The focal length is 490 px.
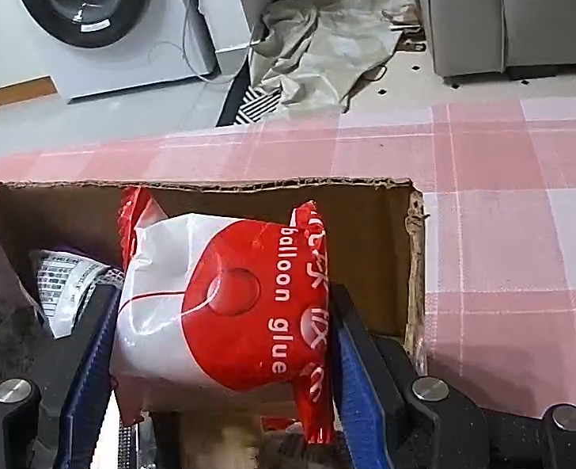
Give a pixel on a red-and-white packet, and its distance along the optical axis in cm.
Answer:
[220,311], 10.9 cm

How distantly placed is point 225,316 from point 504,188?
22.6 cm

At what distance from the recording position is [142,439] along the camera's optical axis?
0.356ft

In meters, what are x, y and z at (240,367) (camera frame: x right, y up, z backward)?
(-0.010, -0.030, -0.105)

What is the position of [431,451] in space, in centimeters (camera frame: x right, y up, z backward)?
(2.3, -3.5, -6.9)

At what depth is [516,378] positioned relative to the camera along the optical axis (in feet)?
0.64

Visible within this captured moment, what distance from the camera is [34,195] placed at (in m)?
0.20

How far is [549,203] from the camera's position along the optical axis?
0.26 metres

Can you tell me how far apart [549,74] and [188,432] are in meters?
1.32

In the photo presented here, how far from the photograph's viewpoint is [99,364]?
93 millimetres

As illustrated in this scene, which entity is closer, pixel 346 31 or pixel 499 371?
pixel 499 371

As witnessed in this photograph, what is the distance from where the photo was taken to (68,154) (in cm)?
43.6

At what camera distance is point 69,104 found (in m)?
1.64

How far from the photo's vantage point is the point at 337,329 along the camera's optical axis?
0.358 feet

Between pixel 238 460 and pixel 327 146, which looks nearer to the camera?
pixel 238 460

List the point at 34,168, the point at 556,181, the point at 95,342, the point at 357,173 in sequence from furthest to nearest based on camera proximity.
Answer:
the point at 34,168, the point at 357,173, the point at 556,181, the point at 95,342

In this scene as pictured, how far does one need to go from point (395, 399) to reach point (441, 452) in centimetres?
1.5

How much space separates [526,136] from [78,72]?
1598 mm
